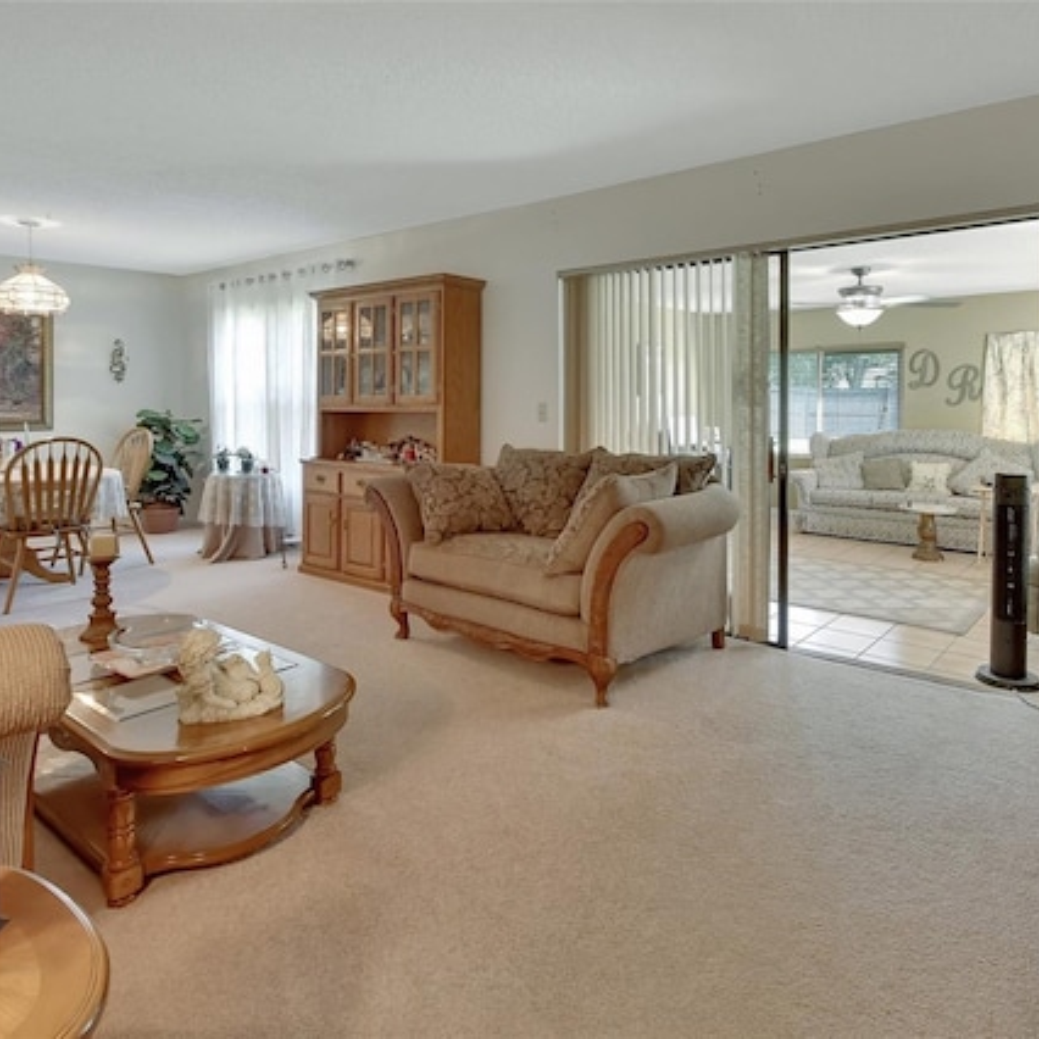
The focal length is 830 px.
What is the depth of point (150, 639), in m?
2.73
